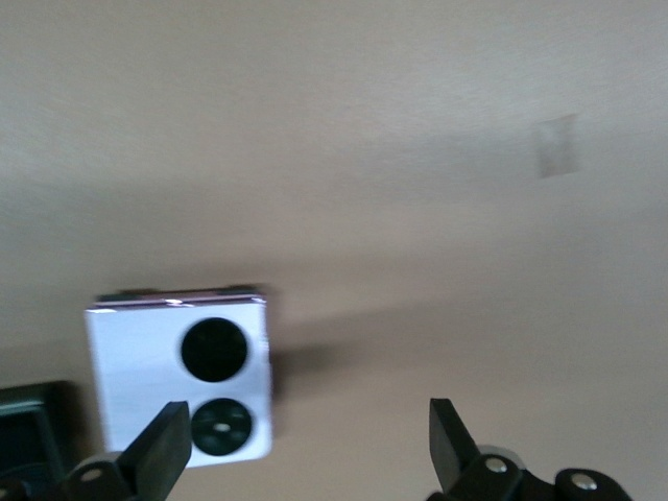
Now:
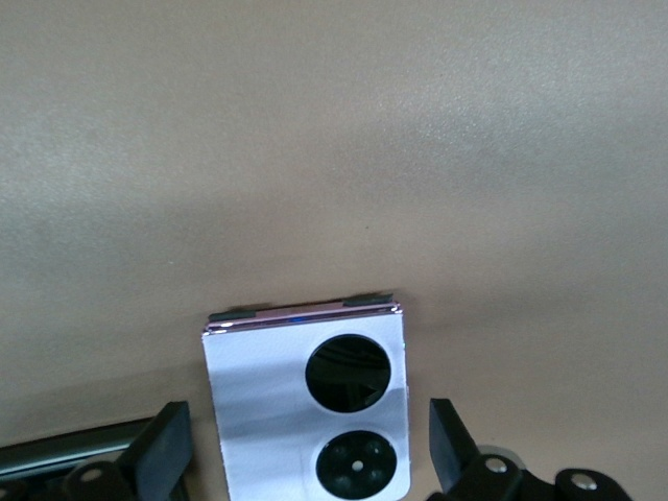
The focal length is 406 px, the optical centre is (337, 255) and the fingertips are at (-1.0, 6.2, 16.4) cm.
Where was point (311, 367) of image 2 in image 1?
[183, 343]
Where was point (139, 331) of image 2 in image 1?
[31, 306]
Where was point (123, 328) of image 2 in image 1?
[17, 302]
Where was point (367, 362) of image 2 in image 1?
[230, 341]
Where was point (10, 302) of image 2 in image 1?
out of view
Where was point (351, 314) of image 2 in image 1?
[218, 302]
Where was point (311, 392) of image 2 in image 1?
[183, 364]
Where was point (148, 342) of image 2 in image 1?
[40, 316]
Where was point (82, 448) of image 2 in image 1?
out of view
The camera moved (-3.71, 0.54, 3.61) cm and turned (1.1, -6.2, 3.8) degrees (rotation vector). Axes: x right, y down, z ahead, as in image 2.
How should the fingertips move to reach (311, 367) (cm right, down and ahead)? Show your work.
Same point in image 1: (183, 343)
Lens distortion: small
With the camera's turn undone = (183, 343) rotated by (-1.1, 6.2, -3.8) degrees = (237, 356)
Parallax in x = 237 - 311 = -74 px
Pixels from centre = 237 - 337 = -100 px
Depth = (focal length * move right - pixels from centre * move ahead) / parallax = (406 * (-3.71) - (-100) * 3.61) / (-74) = (-1506.26 - (-361)) / (-74) = -1145.26 / (-74) = 15.5 cm
Right of the camera = (x - centre x) * depth / focal length = (311 - 337) * 15.5 / 406 = -1.0 cm
Down from the camera = (y - centre y) * depth / focal length = (367 - 255) * 15.5 / 406 = 4.3 cm
Offset = (right, down, depth) - fingertips = (-1.0, 4.3, 15.5) - (-1.0, 6.2, 16.4) = (0.0, -1.9, -0.9) cm
Between the fingers? no
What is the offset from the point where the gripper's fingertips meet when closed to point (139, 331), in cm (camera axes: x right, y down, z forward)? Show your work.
Same point in image 1: (31, 306)
Lens distortion: small
With the camera's turn undone = (31, 306) rotated by (-1.1, 6.2, -3.8) degrees = (98, 328)
Parallax in x = 98 - 139 = -41 px
Pixels from centre = 98 - 337 = -239 px
Depth = (focal length * move right - pixels from centre * move ahead) / parallax = (406 * (-3.71) - (-239) * 3.61) / (-41) = (-1506.26 - (-862.79)) / (-41) = -643.47 / (-41) = 15.7 cm
Right of the camera = (x - centre x) * depth / focal length = (139 - 337) * 15.7 / 406 = -7.7 cm
Down from the camera = (y - centre y) * depth / focal length = (331 - 255) * 15.7 / 406 = 2.9 cm
Offset = (right, down, depth) - fingertips = (-7.7, 2.9, 15.7) - (-1.0, 6.2, 16.4) = (-6.7, -3.3, -0.7) cm
Between the fingers? no
